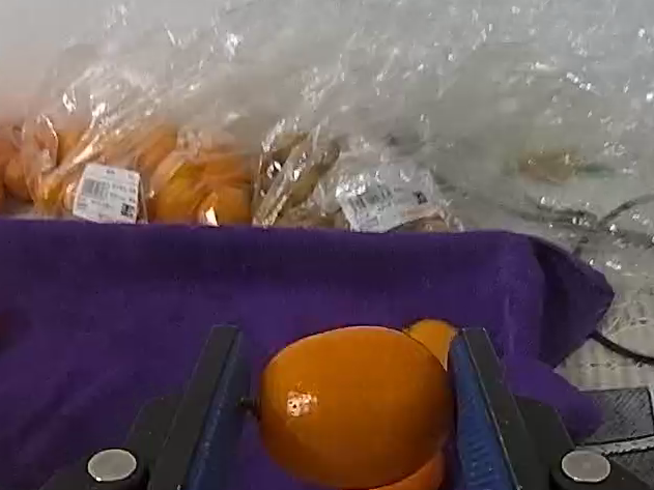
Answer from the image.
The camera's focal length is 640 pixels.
Is the width of the orange above 0.01 m?
Answer:
yes
Distance of the orange from the lens? (Unit: metres)
Answer:
0.100 m
